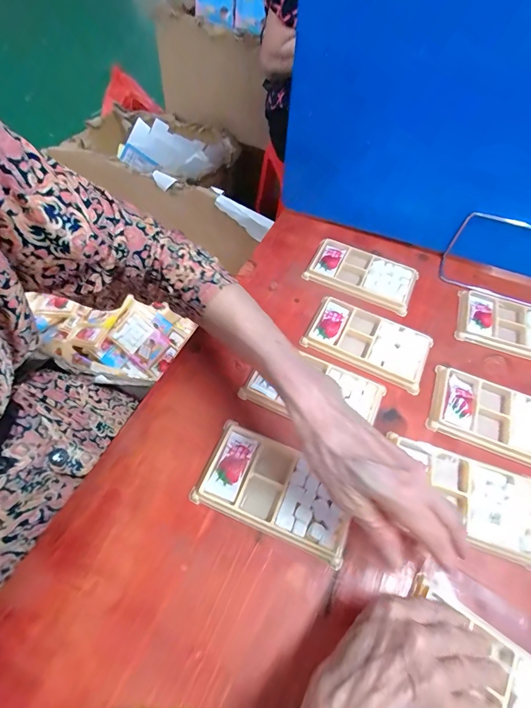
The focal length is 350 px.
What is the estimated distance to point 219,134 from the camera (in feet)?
4.351

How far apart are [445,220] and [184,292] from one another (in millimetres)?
381

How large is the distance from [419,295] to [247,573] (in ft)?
1.289

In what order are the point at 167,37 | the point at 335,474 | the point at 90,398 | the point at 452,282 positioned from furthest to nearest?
the point at 167,37, the point at 452,282, the point at 90,398, the point at 335,474

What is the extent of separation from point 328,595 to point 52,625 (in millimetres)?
210

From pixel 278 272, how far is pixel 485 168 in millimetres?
248

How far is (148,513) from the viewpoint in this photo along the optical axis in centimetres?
30.6

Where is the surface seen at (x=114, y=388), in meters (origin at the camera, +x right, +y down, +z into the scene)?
(-0.199, 0.046, 0.466)

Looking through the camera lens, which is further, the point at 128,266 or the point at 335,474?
the point at 128,266

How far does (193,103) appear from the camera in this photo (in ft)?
4.389

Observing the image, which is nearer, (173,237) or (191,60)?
(173,237)

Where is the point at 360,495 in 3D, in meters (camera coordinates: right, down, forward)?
(0.060, 0.090, 0.226)

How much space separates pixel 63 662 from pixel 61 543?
0.078 m

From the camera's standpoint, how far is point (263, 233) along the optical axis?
621mm

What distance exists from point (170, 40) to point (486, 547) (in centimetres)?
166.1

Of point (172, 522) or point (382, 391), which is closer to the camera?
point (172, 522)

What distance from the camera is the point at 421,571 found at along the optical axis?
0.970 ft

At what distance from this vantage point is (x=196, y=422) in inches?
13.97

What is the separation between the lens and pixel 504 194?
0.392 m

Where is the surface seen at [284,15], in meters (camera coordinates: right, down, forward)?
(0.038, -0.690, 0.721)

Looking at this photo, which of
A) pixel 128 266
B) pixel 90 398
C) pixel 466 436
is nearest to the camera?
pixel 128 266

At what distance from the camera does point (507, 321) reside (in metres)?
0.440

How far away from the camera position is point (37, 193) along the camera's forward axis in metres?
0.221
